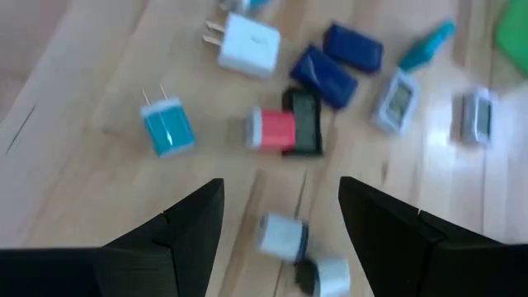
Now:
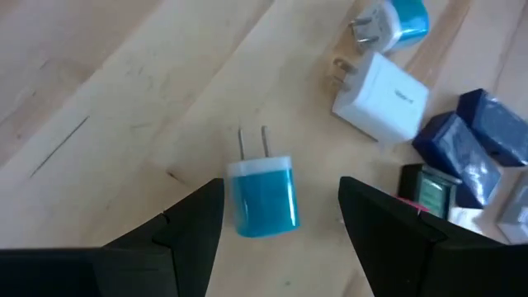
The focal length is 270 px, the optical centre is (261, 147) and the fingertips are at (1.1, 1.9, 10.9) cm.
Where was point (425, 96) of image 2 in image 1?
[277, 37]
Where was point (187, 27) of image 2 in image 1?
[91, 27]
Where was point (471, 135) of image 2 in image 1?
[327, 59]
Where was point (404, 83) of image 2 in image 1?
[258, 31]
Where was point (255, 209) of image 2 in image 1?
[162, 135]
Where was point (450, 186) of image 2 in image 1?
[319, 99]
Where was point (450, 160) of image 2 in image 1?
[311, 80]
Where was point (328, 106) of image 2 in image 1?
[214, 61]
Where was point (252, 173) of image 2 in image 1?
[155, 112]
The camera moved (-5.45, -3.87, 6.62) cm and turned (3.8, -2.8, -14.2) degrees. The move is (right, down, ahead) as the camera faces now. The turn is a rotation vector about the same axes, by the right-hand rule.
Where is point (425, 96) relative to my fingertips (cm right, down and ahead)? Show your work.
Match in image 1: (277, 37)
Lens distortion: small
With the camera's turn undone = (277, 37) rotated by (-3.8, 2.8, 14.2) degrees = (314, 65)
Disparity in x = 314 - 425 = -111 px
Pixels from centre = 314 - 261 = 53 px
Depth = (focal length * move right - pixels from centre * move ahead) / disparity = (270 * (-5.45) - 53 * 6.62) / (-111) = (-1471.5 - 350.86) / (-111) = -1822.36 / (-111) = 16.4 cm
Right of the camera ≈ 10.1 cm
Down from the camera ≈ -3.2 cm
From the fingertips = (right, down, depth) - fingertips = (10.1, -3.2, 16.4) - (1.1, 1.9, 10.9) = (9.0, -5.1, 5.5) cm
Between the fingers? no
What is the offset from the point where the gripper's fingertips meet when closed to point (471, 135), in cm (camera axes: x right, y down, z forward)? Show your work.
Match in image 1: (327, 59)
Lens distortion: small
With the camera's turn undone = (327, 59) rotated by (-3.8, 2.8, 14.2) degrees = (357, 97)
Disparity in x = 357 - 471 = -114 px
Pixels from centre = 357 - 261 = 96 px
Depth = (focal length * move right - pixels from centre * move ahead) / disparity = (270 * (-5.45) - 96 * 6.62) / (-114) = (-1471.5 - 635.52) / (-114) = -2107.02 / (-114) = 18.5 cm
Right of the camera ≈ 14.6 cm
Down from the camera ≈ -0.9 cm
From the fingertips = (right, down, depth) - fingertips = (14.6, -0.9, 18.5) - (1.1, 1.9, 10.9) = (13.5, -2.8, 7.6) cm
Between the fingers? no
